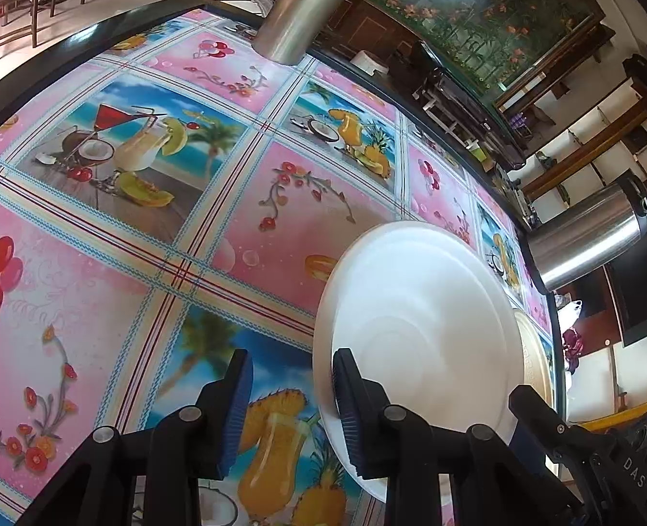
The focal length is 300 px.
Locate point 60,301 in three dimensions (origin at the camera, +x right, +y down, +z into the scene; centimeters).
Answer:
(-11.9, 1.6, 9.5)

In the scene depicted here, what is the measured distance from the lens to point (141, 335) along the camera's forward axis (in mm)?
113

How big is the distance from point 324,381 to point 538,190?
3209 millimetres

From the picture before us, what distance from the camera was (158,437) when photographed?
0.187ft

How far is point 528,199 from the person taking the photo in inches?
94.18

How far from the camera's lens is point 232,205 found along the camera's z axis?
17.0 cm

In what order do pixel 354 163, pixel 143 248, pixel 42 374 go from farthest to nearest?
pixel 354 163 → pixel 143 248 → pixel 42 374

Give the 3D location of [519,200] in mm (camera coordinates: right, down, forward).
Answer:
(1908, -622, 2378)

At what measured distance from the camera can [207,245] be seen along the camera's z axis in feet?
0.492

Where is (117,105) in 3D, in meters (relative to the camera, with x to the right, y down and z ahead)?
(-0.142, -0.117, 0.153)

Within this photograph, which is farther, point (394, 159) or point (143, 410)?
point (394, 159)

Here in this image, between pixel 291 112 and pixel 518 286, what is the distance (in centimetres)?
39.3

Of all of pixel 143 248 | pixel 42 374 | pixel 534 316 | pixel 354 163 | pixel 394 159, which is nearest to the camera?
pixel 42 374

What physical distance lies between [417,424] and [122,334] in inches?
4.82

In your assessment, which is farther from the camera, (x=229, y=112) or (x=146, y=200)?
(x=229, y=112)

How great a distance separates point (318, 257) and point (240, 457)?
125mm

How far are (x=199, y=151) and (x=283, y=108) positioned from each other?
109 millimetres

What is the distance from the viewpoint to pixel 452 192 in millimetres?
361

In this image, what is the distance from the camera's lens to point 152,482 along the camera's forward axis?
0.140ft

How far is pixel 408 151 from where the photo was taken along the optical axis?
0.337m

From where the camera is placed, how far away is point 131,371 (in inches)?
4.09

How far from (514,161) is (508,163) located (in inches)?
2.30
